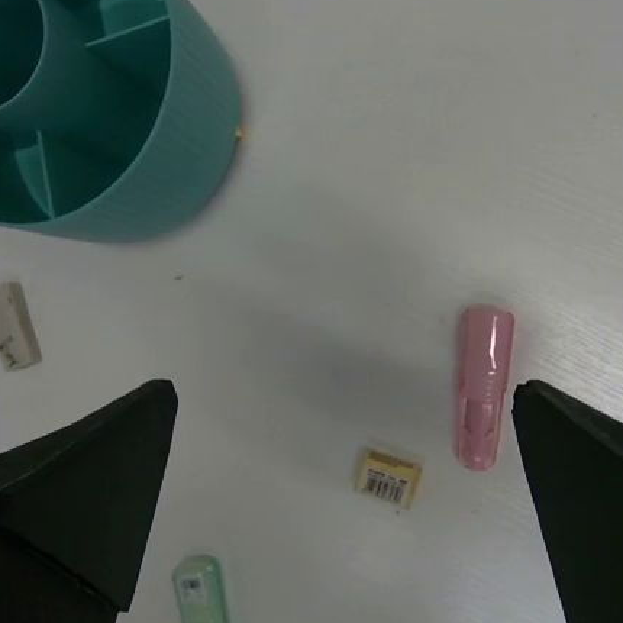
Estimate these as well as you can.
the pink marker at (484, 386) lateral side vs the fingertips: Right
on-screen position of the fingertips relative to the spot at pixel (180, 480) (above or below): Above
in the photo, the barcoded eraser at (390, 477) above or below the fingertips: Below
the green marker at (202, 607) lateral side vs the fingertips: Left
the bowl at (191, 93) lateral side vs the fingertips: Left
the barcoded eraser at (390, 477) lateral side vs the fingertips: Right
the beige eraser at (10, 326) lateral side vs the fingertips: Left
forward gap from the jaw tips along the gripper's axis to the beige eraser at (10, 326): 5.8 inches
